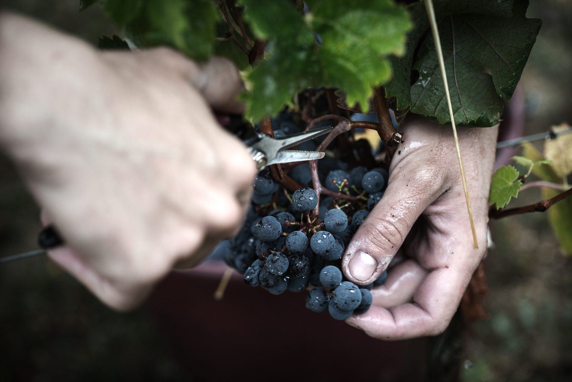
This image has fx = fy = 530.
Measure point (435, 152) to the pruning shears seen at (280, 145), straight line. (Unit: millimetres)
136 millimetres
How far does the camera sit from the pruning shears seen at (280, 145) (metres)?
0.346 metres
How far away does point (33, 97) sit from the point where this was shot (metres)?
0.256 metres
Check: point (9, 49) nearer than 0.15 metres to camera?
no
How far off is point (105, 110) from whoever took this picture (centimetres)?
26.5 centimetres
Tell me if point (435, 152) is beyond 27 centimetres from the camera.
yes
